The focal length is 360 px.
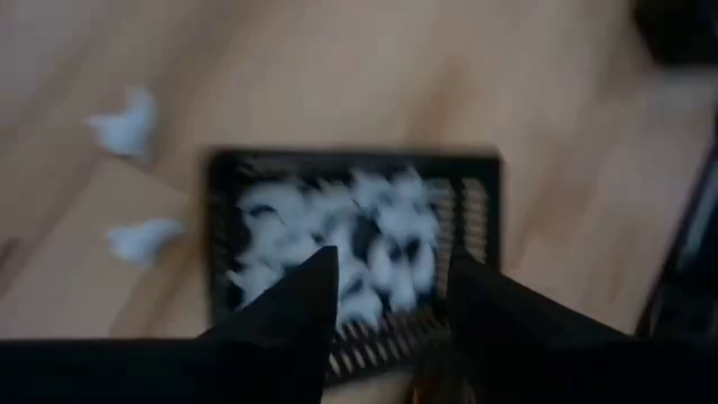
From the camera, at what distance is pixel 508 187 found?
284mm

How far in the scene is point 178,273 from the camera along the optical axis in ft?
0.617

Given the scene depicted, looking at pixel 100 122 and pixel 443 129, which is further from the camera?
pixel 443 129

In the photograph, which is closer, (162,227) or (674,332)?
(162,227)

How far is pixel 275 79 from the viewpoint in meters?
0.202

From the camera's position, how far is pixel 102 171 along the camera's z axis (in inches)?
6.72

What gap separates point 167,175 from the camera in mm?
183

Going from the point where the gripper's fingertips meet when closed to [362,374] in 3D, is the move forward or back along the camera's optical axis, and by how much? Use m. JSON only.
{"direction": "forward", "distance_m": 0.076}

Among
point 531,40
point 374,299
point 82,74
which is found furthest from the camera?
point 531,40

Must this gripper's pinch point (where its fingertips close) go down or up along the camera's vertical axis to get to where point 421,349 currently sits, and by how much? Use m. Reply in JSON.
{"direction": "down", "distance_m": 0.063}

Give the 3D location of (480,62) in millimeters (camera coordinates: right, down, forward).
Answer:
(87, -104, 263)

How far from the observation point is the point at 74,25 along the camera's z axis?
0.532 feet

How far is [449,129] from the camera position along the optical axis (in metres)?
0.255

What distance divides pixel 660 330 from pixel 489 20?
0.360 m

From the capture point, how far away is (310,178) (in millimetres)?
201

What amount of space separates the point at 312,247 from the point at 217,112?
8.9 centimetres

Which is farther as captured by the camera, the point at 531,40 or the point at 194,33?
the point at 531,40

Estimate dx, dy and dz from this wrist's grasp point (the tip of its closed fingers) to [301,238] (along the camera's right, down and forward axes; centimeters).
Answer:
(-4.4, 0.0, 9.5)

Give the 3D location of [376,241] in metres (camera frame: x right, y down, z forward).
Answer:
(0.009, 0.023, 0.226)

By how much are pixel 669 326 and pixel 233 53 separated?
0.476 metres

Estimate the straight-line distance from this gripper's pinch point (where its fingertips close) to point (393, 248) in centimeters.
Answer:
12.3

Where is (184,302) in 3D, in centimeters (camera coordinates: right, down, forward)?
(-9.3, 5.1, 19.0)

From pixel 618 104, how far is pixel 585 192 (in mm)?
92

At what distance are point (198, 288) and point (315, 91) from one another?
0.128 m

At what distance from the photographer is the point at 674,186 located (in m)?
0.392

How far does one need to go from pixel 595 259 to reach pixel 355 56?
291 mm

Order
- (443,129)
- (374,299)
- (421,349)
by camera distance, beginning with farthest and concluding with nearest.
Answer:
(443,129) → (374,299) → (421,349)
